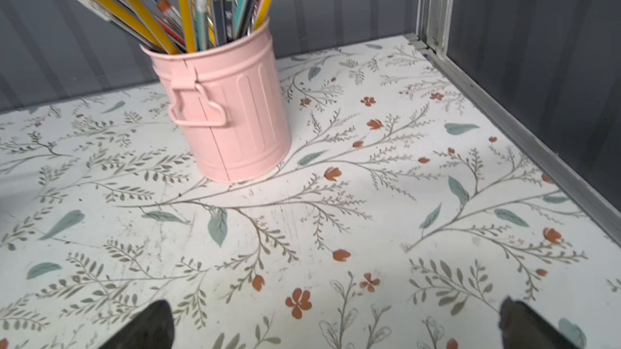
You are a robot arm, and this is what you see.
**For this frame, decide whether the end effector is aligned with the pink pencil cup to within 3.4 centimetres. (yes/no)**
no

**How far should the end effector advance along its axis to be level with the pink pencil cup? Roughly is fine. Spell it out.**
sixteen centimetres

